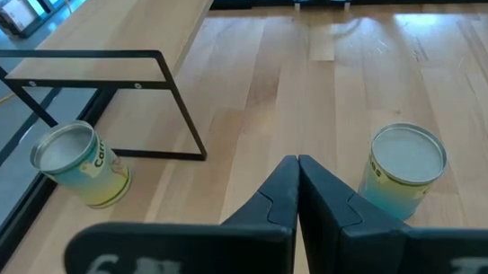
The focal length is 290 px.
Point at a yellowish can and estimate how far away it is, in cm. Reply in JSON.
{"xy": [75, 164], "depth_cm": 30.7}
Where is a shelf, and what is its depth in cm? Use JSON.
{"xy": [114, 25], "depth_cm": 37.8}
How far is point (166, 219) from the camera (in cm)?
35.5
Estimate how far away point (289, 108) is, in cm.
45.5
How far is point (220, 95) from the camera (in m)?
0.487
